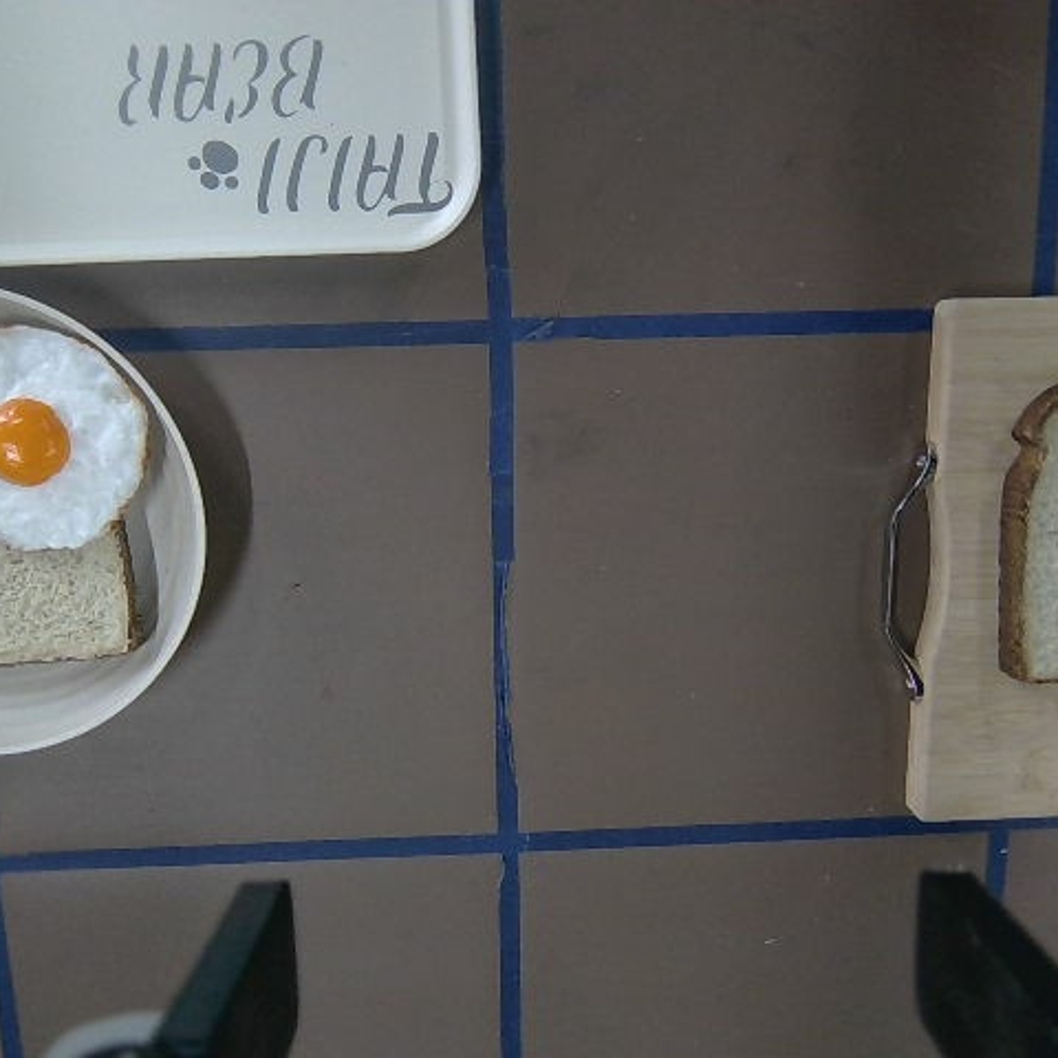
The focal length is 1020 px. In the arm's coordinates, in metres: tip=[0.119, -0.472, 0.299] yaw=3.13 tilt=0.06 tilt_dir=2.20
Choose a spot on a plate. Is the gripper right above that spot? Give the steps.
Plate: at (16, 706)
Going straight down, the gripper lands at: (529, 565)
Error right in the picture: about -0.229 m
Error up in the picture: about -0.058 m
Picture right, in the arm's axes = (cos(yaw), sin(yaw)) = (cos(3.13), sin(3.13)) = (-1.000, 0.012)
Picture up, in the arm's axes = (-sin(yaw), cos(yaw)) = (-0.012, -1.000)
Move = error right * picture right + error up * picture up = -0.229 * (-1.000, 0.012) + (-0.058) * (-0.012, -1.000) = (0.230, 0.055) m
Target = tip + move = (0.119, -0.472) + (0.230, 0.055) = (0.349, -0.417) m
Length of the move = sqrt(0.230^2 + 0.055^2) = 0.236 m
Lined up (within 0.02 m)? 0.236 >= 0.02, so no
